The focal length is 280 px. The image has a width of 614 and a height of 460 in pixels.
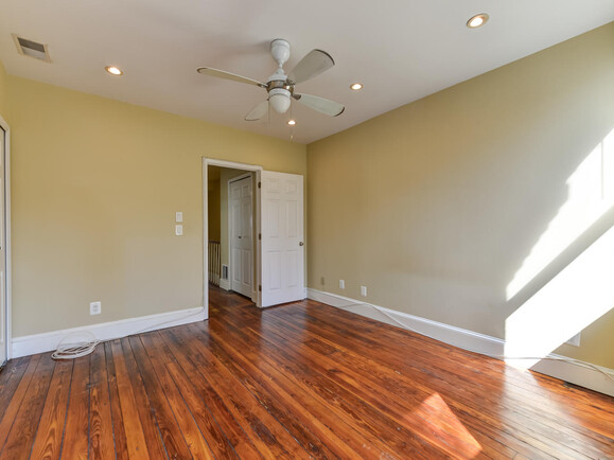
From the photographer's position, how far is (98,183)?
293 cm

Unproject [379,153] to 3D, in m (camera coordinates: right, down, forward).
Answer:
(0.92, -0.99, 3.61)

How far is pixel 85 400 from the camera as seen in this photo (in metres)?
1.92

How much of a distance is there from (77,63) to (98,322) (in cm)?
249

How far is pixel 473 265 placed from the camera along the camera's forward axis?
8.95ft

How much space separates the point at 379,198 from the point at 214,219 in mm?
4248

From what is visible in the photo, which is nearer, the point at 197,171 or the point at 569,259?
the point at 569,259

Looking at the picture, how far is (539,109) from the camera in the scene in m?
2.31

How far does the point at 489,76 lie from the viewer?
258 cm

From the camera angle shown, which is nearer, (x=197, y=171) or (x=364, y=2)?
(x=364, y=2)

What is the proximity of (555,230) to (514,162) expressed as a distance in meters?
0.64

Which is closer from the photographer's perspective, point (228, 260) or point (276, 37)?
point (276, 37)

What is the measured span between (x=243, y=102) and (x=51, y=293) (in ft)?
9.04

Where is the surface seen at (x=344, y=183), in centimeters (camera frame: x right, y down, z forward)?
(54, -68, 410)

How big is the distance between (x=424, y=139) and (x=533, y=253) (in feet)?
5.03

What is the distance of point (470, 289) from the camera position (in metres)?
2.74

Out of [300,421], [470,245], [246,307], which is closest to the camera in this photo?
[300,421]

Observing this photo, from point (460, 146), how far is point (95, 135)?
3785 millimetres

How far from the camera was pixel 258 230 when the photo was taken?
165 inches

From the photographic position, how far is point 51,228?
8.83ft

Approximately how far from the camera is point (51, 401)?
1.91 m

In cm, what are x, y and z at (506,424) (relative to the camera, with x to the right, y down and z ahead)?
(122, 120, 173)

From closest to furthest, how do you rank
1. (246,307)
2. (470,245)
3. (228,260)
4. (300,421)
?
(300,421)
(470,245)
(246,307)
(228,260)
